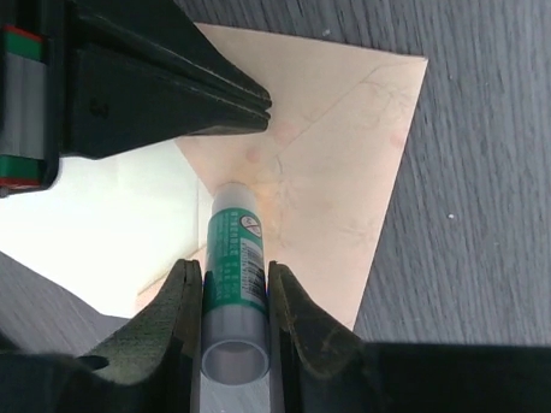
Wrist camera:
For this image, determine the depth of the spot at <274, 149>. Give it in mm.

about 171 mm

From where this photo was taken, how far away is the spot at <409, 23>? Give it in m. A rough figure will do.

about 0.14 m

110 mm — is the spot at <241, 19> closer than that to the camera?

no

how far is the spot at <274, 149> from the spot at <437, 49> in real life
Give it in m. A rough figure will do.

about 0.06 m

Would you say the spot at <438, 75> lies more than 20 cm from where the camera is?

no

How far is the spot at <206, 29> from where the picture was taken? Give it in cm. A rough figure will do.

about 15 cm

